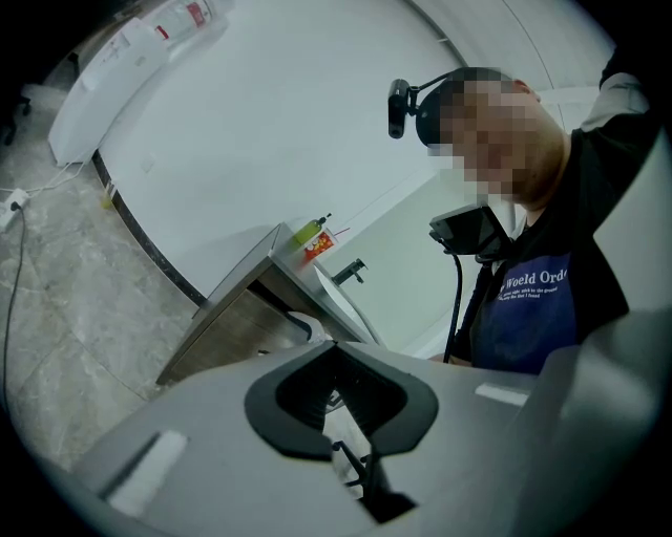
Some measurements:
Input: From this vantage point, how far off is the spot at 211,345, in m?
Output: That's 0.314m.
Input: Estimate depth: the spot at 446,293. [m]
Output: The depth is 1.510m.
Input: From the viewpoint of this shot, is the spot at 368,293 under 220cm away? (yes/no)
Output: yes
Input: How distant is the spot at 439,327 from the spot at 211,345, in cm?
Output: Approximately 206.9cm.
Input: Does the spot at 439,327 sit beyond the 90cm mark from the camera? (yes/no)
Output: yes
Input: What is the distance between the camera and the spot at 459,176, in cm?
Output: It's 103.1cm away.
